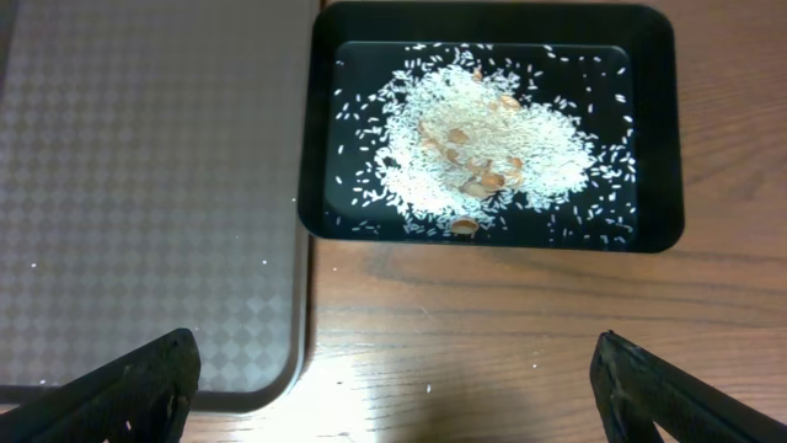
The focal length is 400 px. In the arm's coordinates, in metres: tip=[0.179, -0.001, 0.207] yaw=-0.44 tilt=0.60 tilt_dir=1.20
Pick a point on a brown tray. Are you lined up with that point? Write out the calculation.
Brown tray: pixel (154, 240)
Going straight down, the gripper lands at: (404, 311)
Offset right in the picture ≈ -0.208 m
Offset up in the picture ≈ 0.055 m
Picture right, in the arm's axes = (cos(yaw), sin(yaw)) = (cos(-0.44), sin(-0.44)) = (0.905, -0.426)
Picture up, in the arm's axes = (-sin(yaw), cos(yaw)) = (0.426, 0.905)
Move = offset right * picture right + offset up * picture up = -0.208 * (0.905, -0.426) + 0.055 * (0.426, 0.905) = (-0.165, 0.138) m
New position = tip + move = (0.179, -0.001) + (-0.165, 0.138) = (0.014, 0.137) m
Distance to move = sqrt((-0.165)^2 + 0.138^2) = 0.215 m
Lined up (within 0.02 m)? 0.215 >= 0.02, so no
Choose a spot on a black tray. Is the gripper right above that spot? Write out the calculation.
Black tray: pixel (364, 31)
Going straight down, the gripper lands at: (404, 311)
Offset right in the picture ≈ -0.034 m
Offset up in the picture ≈ 0.228 m
Picture right, in the arm's axes = (cos(yaw), sin(yaw)) = (cos(-0.44), sin(-0.44)) = (0.905, -0.426)
Picture up, in the arm's axes = (-sin(yaw), cos(yaw)) = (0.426, 0.905)
Move = offset right * picture right + offset up * picture up = -0.034 * (0.905, -0.426) + 0.228 * (0.426, 0.905) = (0.066, 0.221) m
New position = tip + move = (0.179, -0.001) + (0.066, 0.221) = (0.245, 0.220) m
Distance to move = sqrt(0.066^2 + 0.221^2) = 0.231 m
Lined up (within 0.02 m)? 0.231 >= 0.02, so no
